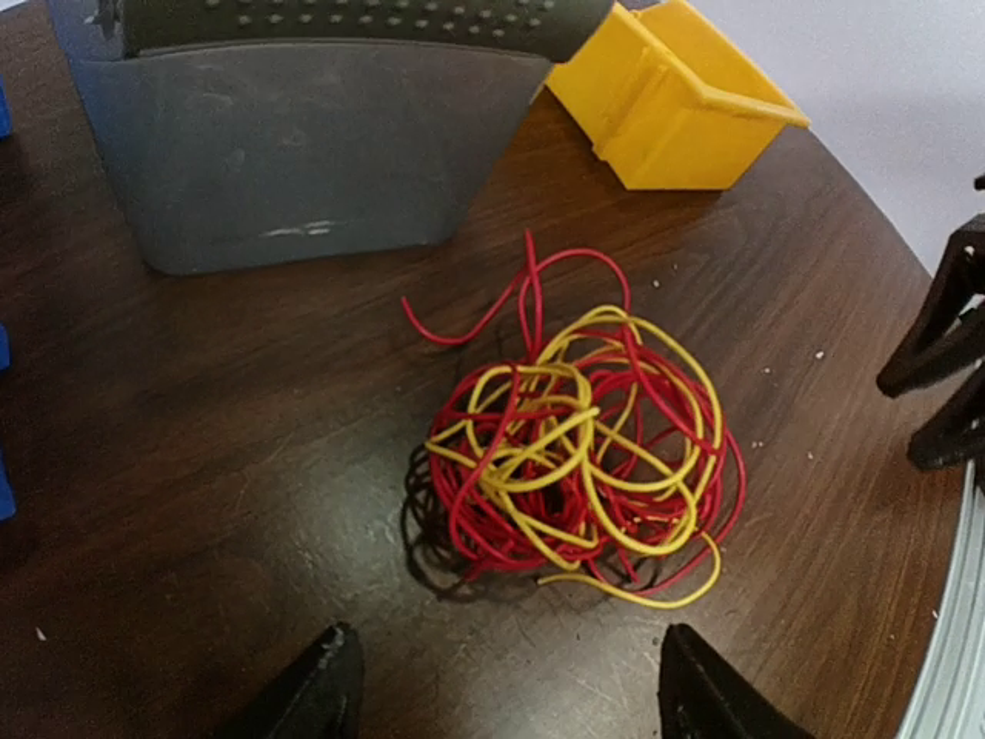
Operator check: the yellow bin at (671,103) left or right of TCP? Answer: That's right.
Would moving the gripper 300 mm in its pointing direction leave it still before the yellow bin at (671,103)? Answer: no
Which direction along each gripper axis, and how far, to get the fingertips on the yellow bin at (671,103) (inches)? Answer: The gripper should go 3.1 in to the right, 4.8 in up and 7.6 in forward.
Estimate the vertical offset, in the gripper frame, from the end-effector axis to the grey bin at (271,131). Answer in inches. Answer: The up/down move of the end effector in its own frame that lines it up with the grey bin at (271,131) is 3.9 in up.
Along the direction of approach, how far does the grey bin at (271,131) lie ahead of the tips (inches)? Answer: 2.5 in in the pointing direction.
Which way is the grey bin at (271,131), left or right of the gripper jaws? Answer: That's left.
